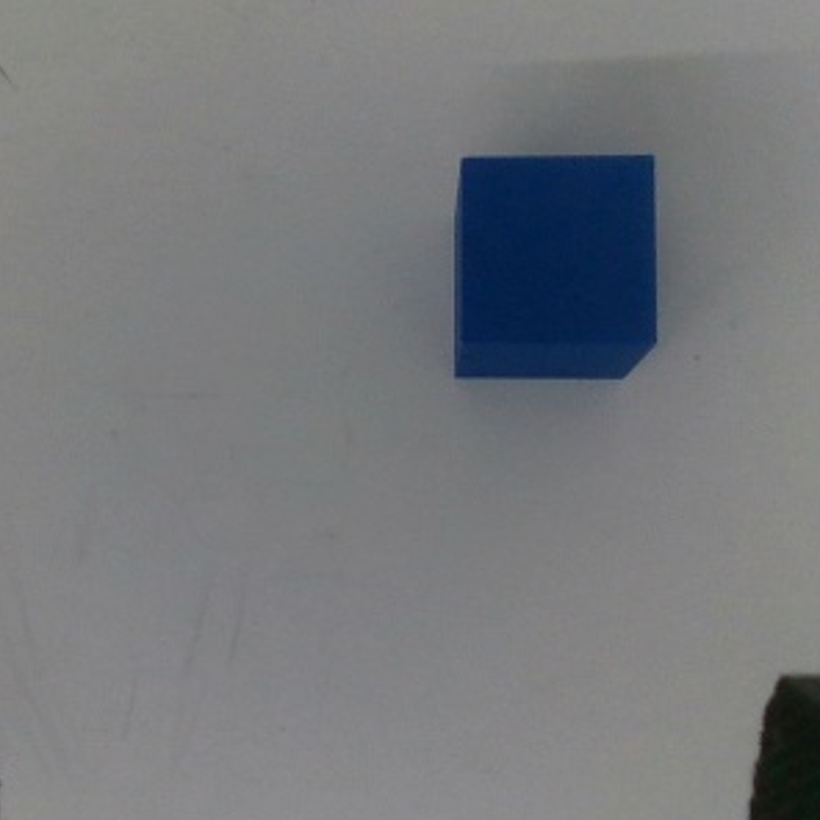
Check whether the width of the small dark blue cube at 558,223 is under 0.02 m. no
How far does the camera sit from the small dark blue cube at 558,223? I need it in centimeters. Maybe 31.0 cm.
